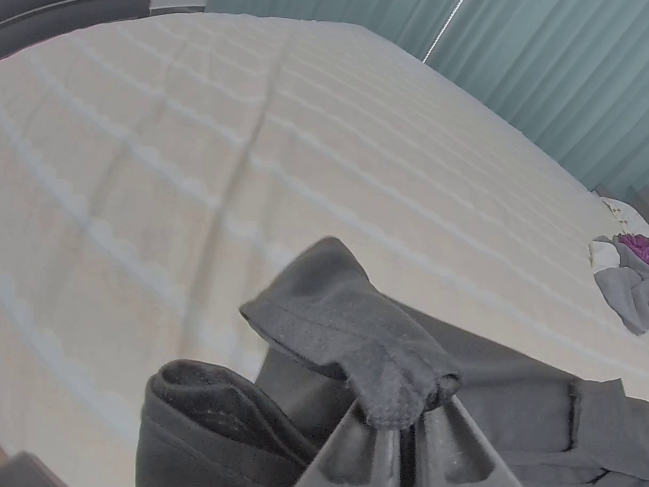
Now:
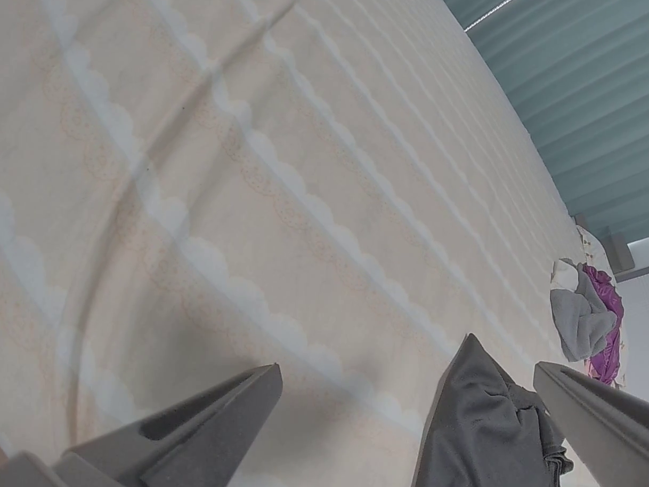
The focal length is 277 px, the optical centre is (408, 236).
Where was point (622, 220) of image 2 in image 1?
[641, 173]
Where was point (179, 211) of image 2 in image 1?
[232, 333]
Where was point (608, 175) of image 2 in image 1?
[611, 137]
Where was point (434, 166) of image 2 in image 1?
[438, 207]
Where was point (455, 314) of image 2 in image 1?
[502, 340]
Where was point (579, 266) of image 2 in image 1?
[614, 239]
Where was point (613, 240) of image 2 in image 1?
[641, 197]
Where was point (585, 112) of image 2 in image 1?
[565, 88]
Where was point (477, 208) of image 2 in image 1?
[492, 228]
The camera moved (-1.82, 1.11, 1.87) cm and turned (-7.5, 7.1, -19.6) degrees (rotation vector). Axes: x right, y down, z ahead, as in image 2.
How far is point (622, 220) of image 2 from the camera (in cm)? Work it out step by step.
Match in image 1: (641, 173)
Lens distortion: too large to triangulate
Depth by eye: about 155.4 cm
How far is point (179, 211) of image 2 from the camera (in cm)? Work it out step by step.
Match in image 1: (232, 333)
Lens distortion: too large to triangulate
Depth by eye: about 11.3 cm
